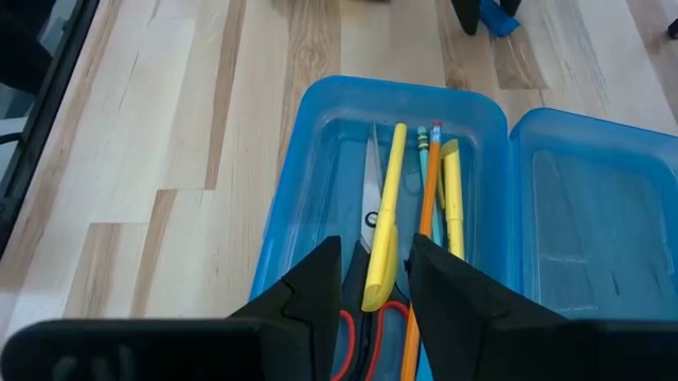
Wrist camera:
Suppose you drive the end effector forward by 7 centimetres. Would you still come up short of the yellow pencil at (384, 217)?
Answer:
yes
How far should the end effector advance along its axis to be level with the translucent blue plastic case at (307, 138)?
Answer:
approx. 15.2 centimetres
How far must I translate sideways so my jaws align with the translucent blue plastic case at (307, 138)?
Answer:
3.6 centimetres left
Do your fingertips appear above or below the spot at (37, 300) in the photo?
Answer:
above
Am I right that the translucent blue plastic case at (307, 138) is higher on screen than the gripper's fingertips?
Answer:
yes
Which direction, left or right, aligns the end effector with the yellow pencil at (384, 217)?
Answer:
right
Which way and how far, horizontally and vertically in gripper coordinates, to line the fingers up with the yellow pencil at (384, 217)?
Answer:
1.6 centimetres right; 3.7 centimetres down
